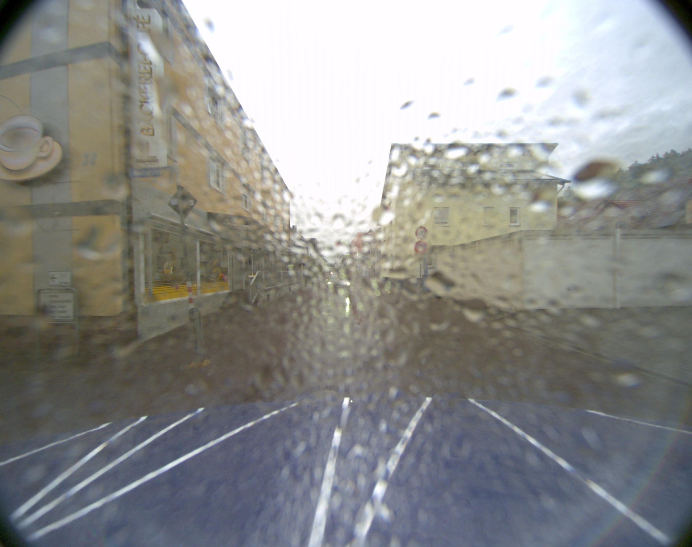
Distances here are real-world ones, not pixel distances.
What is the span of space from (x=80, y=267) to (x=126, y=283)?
36.7 inches

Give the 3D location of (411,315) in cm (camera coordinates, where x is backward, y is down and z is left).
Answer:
(-929, 149, -246)

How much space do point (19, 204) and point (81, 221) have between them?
1719 millimetres

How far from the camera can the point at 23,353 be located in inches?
219

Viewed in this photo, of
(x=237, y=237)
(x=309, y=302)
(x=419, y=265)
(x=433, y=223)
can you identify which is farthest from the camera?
(x=419, y=265)

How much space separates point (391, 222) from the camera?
2051 centimetres

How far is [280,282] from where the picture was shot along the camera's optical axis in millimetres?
14545

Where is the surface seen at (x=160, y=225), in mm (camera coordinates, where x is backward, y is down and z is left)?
(-6214, -1302, 4787)

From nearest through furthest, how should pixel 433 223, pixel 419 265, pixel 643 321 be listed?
pixel 643 321, pixel 433 223, pixel 419 265

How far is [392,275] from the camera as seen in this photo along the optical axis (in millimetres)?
20644

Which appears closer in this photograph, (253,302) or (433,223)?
(253,302)

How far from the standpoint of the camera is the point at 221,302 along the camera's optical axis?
983cm

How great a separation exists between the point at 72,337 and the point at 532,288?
11.5 m

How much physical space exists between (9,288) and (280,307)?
285 inches

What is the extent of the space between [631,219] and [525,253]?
27017mm

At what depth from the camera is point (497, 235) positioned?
53.8ft

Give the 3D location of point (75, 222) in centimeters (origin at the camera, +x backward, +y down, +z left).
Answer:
(-520, -115, 581)

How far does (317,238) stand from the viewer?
61553 millimetres

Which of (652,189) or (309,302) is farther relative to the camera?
(652,189)

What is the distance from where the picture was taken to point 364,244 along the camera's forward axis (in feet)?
153

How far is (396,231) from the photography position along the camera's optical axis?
1878 centimetres

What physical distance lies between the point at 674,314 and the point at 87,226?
15771mm

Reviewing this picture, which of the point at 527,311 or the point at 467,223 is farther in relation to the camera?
the point at 467,223
